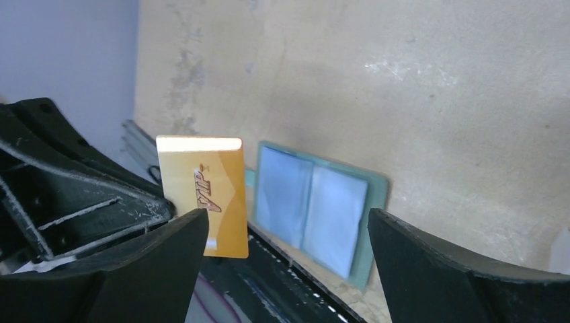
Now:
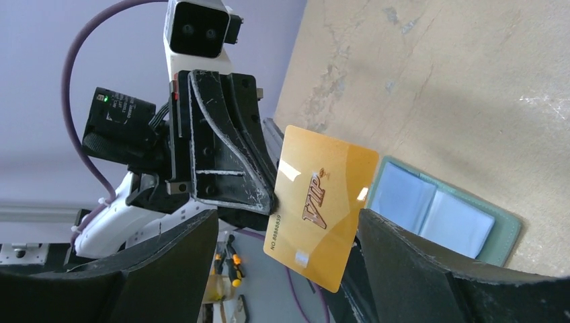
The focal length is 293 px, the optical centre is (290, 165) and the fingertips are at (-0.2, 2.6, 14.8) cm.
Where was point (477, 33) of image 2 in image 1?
[318, 5]
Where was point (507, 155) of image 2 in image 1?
[365, 120]
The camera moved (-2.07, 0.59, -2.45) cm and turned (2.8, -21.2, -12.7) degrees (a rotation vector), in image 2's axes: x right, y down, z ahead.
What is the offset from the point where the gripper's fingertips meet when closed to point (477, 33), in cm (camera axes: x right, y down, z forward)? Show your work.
Match in image 1: (318, 5)
Lens distortion: small
With the camera's turn undone = (318, 5) rotated by (-2.8, 21.2, 12.7) degrees = (473, 27)
Disparity in y = 27 - 33 = -6 px, too small to triangulate
Depth ≈ 26.3 cm
Right of the camera ≈ 17.1 cm
Down from the camera ≈ -12.0 cm
From the fingertips = (right, down, depth) - fingertips = (17.1, -12.0, 26.3) - (-0.2, 2.6, 14.8) = (17.3, -14.6, 11.5) cm
Between the fingers? no
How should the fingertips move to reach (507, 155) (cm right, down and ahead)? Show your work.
Match in image 1: (365, 120)
Lens distortion: small
With the camera's turn undone = (365, 120) rotated by (-2.8, 21.2, 12.7) degrees = (506, 162)
Disparity in y = 162 - 155 = 7 px, too small to triangulate
Depth ≈ 23.1 cm
Right of the camera ≈ 17.4 cm
Down from the camera ≈ -0.8 cm
From the fingertips = (right, down, depth) - fingertips = (17.4, -0.8, 23.1) - (-0.2, 2.6, 14.8) = (17.6, -3.4, 8.3) cm
Between the fingers? no
